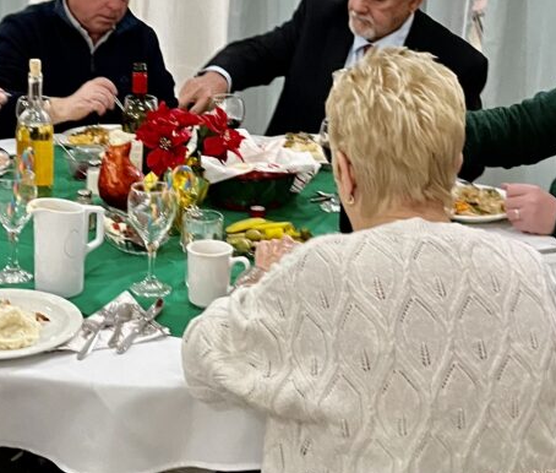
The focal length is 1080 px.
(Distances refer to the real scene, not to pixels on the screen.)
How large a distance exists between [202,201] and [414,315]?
1.11 meters

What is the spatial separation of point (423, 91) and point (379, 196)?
0.14 metres

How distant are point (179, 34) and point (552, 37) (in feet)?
4.57

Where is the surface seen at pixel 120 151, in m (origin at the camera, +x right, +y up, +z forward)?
(-0.32, 0.17, 2.21)

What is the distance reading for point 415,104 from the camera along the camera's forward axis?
136 centimetres

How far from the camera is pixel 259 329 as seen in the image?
130cm

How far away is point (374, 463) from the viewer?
4.09 feet

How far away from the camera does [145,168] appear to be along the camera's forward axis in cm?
237

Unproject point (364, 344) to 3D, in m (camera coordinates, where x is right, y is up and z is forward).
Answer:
(0.10, -0.12, 1.22)

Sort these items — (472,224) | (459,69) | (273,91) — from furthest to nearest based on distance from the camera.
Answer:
(273,91) > (459,69) > (472,224)

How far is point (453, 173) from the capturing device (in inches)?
54.9

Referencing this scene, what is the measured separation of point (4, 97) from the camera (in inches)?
116

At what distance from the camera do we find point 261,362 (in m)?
1.32

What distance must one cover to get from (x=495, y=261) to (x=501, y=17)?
2.41 m

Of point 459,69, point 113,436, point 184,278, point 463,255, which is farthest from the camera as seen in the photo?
point 459,69

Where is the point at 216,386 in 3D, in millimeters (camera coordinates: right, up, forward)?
(-79, -192, 1382)

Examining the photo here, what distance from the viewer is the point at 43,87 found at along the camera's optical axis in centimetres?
340

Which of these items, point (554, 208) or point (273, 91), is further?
point (273, 91)

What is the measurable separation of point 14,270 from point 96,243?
0.21 metres

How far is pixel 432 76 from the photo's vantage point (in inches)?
55.3

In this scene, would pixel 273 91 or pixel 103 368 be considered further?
pixel 273 91

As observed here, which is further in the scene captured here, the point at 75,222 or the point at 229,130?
the point at 229,130

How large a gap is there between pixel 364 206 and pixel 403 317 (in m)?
0.23
